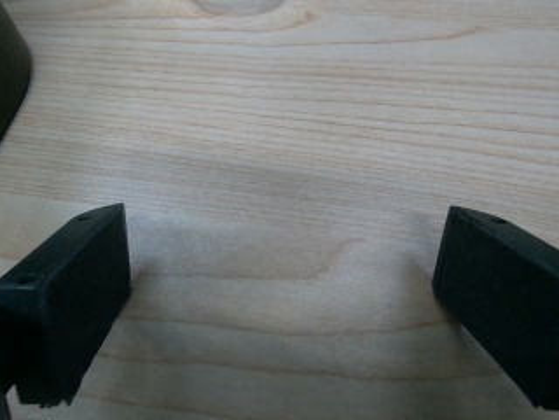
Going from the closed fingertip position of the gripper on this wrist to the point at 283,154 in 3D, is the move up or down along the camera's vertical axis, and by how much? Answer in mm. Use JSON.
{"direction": "up", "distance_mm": 26}

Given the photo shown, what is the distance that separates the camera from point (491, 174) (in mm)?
122

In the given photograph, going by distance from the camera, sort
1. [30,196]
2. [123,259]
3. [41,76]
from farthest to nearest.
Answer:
[41,76] > [30,196] > [123,259]

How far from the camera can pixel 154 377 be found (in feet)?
0.289

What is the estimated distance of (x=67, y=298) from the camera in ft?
0.201

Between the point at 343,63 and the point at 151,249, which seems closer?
the point at 151,249

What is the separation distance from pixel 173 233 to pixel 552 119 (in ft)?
0.422

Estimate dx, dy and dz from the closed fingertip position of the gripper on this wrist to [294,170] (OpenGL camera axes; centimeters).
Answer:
(0.6, 2.1, -0.5)

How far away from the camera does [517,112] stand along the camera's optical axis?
135 millimetres

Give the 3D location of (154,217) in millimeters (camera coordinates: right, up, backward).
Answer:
(-36, -2, -107)

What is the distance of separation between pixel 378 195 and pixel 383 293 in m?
0.030

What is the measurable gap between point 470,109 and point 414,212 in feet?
0.154

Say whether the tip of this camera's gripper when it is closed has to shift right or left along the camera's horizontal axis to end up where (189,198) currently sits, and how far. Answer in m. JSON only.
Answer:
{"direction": "left", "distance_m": 0.025}

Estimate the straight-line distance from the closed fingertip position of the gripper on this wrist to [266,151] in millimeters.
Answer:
28

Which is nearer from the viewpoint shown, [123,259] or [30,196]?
[123,259]

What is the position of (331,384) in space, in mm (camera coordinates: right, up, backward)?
(12, -41, -91)

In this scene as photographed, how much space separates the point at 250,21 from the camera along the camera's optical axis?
0.148 metres

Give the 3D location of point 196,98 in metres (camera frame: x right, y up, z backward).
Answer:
(-0.029, 0.038, -0.129)

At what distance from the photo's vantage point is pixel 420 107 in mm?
133

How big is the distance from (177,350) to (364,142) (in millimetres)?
84

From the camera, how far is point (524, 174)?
12.3 centimetres

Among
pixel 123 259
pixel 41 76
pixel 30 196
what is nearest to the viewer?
pixel 123 259

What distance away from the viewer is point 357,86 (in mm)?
135

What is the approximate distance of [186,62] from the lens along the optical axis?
136mm

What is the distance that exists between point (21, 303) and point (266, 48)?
0.120 m

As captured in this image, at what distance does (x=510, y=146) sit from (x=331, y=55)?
67mm

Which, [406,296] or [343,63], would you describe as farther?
[343,63]
